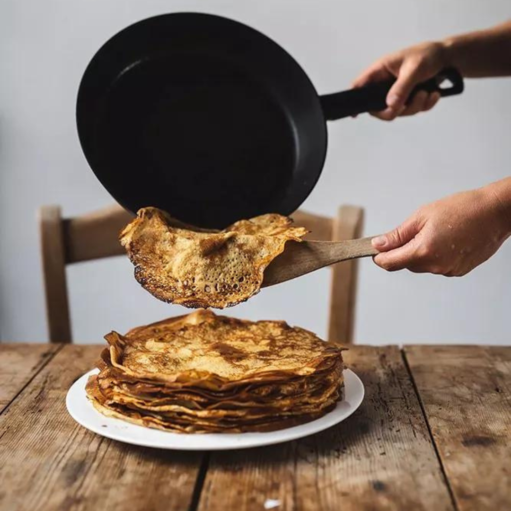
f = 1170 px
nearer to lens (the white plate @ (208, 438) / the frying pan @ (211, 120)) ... The white plate
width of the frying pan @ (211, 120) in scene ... 0.24 m
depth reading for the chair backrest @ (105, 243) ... 1.57 m
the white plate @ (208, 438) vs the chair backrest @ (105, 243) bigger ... The chair backrest
